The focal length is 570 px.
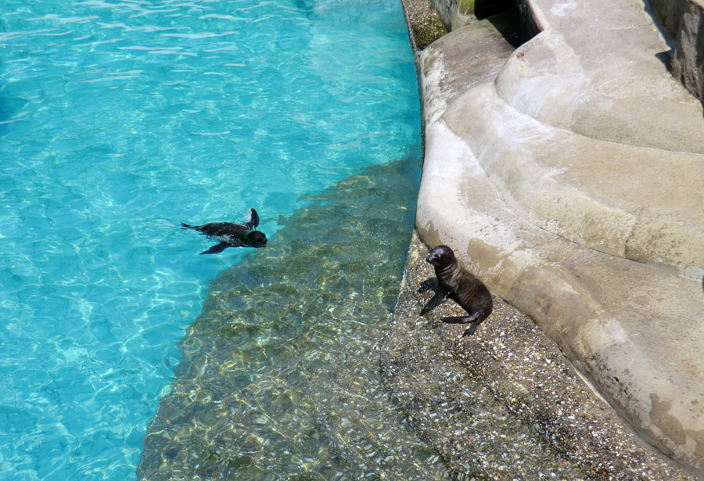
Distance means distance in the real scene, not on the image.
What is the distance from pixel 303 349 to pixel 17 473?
2.72 meters

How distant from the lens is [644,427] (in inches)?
149

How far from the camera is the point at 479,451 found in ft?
13.3

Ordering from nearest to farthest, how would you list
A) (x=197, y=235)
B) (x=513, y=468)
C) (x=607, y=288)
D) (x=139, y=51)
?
(x=513, y=468), (x=607, y=288), (x=197, y=235), (x=139, y=51)

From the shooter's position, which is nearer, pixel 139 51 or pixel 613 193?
pixel 613 193

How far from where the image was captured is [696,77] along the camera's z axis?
5582 millimetres

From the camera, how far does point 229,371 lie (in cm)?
564

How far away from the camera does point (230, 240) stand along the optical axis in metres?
6.70

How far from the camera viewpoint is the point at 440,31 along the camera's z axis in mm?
10977

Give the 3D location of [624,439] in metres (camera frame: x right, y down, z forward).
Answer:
(1.84, 1.35, 3.84)

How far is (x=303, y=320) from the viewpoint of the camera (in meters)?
6.15

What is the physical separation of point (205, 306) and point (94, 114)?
5.33 m

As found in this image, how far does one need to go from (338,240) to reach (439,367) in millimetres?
3106

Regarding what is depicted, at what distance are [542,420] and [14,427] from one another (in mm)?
4741

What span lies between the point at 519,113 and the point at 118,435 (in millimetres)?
5381

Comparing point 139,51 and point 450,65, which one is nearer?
point 450,65

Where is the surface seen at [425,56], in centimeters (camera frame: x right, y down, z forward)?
(124, -311, 963)

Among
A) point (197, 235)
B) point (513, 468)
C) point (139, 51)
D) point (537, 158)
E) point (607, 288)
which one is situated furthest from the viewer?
point (139, 51)

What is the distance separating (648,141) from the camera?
547cm

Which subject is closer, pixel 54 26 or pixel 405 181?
pixel 405 181

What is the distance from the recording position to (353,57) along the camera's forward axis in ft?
40.3

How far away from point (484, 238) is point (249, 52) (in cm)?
882

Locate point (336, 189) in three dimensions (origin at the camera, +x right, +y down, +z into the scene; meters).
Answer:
(-0.23, -0.77, 8.67)
